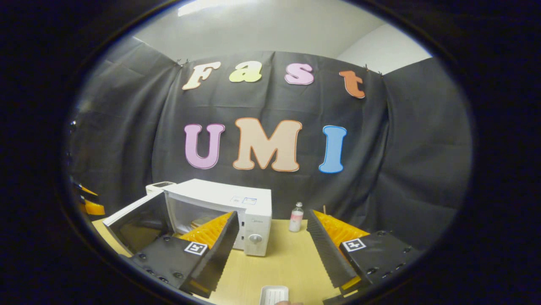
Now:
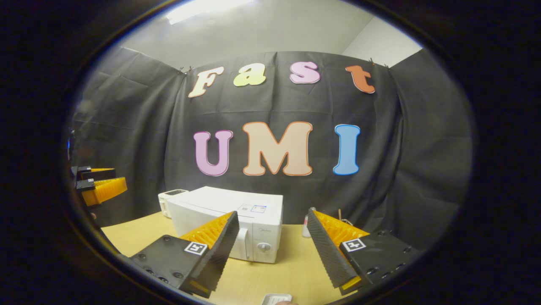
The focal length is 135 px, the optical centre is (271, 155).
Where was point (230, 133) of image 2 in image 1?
[221, 127]
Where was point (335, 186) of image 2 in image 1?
[320, 183]
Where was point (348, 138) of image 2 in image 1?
[335, 139]
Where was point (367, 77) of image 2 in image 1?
[358, 82]
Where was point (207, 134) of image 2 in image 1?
[198, 127]
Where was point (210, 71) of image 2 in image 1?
[206, 65]
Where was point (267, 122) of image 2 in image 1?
[259, 118]
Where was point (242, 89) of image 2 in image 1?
[237, 85]
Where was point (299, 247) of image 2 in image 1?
[288, 241]
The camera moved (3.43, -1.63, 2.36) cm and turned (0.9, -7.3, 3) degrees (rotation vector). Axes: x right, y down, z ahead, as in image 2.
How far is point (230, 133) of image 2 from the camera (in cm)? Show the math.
In image 1: (221, 127)
Lens distortion: too large to triangulate
Depth by eye ≈ 73.0 cm
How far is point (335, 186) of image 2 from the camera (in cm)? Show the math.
In image 1: (320, 183)
Lens distortion: too large to triangulate
Depth by eye ≈ 67.9 cm
